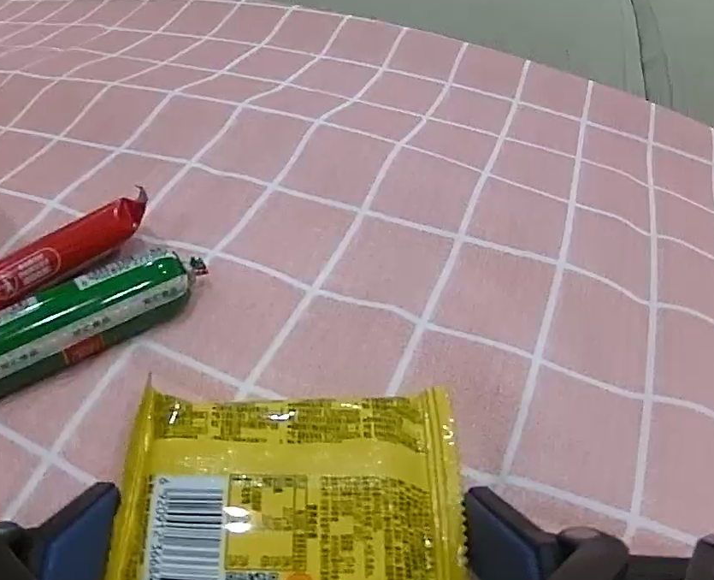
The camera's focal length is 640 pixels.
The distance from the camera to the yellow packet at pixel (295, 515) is 13.6 centimetres.
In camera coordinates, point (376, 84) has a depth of 31.8 centimetres.
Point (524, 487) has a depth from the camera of 15.7 centimetres.
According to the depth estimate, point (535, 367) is 18.8 centimetres from the camera.
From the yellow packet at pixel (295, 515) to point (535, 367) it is 8.9 centimetres.
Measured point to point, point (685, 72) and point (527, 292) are 32.1 centimetres apart.
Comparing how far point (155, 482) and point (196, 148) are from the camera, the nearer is point (155, 482).
